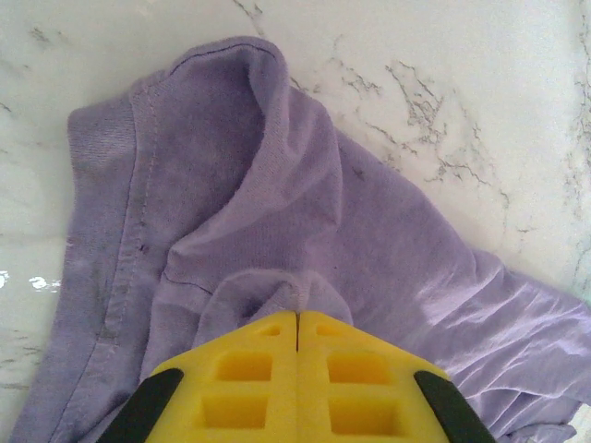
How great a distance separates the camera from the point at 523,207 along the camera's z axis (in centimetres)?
22.9

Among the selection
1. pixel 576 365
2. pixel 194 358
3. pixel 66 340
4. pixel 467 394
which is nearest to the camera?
pixel 194 358

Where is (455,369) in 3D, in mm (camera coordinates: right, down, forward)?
(105, 98, 234)

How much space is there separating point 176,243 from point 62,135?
4.8 centimetres

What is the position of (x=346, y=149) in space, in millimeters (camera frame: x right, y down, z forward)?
(21, -28, 144)

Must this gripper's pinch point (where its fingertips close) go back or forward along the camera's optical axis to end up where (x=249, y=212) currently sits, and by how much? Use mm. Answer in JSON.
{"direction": "forward", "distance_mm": 34}

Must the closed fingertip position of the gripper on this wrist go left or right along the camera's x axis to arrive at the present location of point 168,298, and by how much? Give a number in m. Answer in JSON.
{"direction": "left", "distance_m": 0.046}

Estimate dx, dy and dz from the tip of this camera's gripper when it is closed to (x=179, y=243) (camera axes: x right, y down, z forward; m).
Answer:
(-0.041, -0.022, 0.031)

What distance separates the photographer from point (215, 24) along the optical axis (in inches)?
4.34

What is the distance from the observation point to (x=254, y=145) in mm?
127

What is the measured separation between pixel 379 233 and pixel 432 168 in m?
0.048

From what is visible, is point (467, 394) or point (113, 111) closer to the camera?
point (113, 111)

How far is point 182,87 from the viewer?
0.108 meters

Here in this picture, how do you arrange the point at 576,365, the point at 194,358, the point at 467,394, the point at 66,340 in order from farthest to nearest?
1. the point at 576,365
2. the point at 467,394
3. the point at 66,340
4. the point at 194,358

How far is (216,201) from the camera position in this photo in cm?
12.9

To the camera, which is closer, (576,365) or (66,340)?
(66,340)

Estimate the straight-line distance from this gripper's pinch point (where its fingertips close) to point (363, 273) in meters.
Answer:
0.071

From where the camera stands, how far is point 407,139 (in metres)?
0.163

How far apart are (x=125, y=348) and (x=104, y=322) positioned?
14 mm

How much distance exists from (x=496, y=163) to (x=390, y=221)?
8.8 cm

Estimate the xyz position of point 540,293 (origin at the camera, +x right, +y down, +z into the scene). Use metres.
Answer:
(0.173, 0.052, 0.252)

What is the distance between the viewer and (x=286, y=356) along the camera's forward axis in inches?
2.74

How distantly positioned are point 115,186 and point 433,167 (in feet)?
0.464

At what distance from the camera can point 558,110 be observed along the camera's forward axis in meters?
0.207

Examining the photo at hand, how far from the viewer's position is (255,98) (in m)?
0.121

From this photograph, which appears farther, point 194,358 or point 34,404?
point 34,404

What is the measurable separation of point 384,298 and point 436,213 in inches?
1.78
